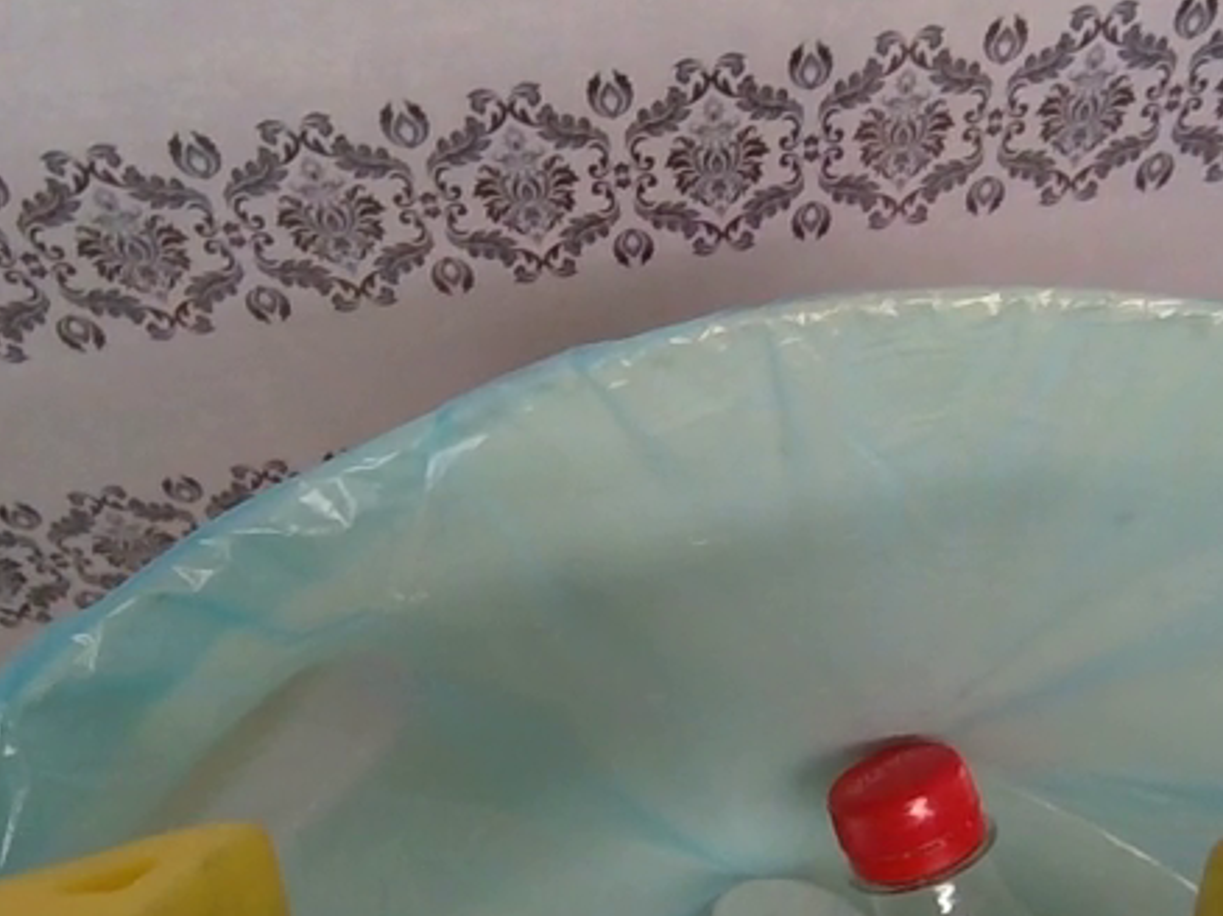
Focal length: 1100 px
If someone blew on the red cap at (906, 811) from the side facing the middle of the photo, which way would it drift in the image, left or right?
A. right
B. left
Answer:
A. right
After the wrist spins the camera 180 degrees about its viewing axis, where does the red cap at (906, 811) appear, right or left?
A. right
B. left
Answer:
B. left
